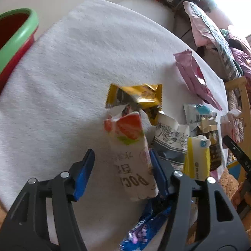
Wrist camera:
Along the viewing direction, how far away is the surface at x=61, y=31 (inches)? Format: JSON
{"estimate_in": 4.7}
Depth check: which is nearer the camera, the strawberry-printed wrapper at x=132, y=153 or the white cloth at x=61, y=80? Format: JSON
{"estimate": "strawberry-printed wrapper"}
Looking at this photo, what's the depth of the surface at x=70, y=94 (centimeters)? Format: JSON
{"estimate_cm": 12.2}
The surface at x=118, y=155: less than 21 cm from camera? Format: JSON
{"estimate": true}
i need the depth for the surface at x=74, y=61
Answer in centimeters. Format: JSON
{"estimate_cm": 12.7}
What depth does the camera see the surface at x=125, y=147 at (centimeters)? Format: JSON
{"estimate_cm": 9.7}
